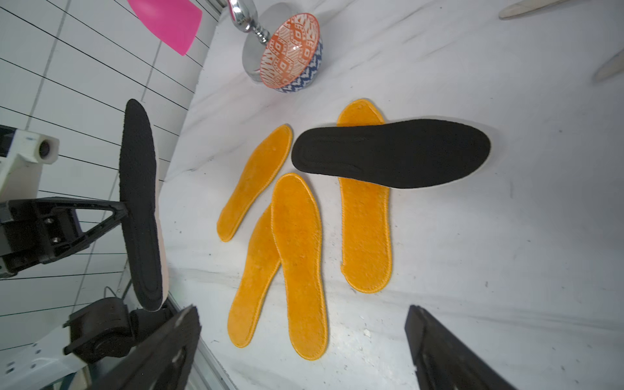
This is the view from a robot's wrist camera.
Q: The orange insole @ column 267, row 159 length?
(A) 45.9 cm
(B) 12.7 cm
(C) 24.1 cm
(D) 87.3 cm
A: C
Q: Work out how far the orange insole @ column 267, row 159 is from the camera's viewpoint.
(A) 69.0 cm
(B) 39.7 cm
A: B
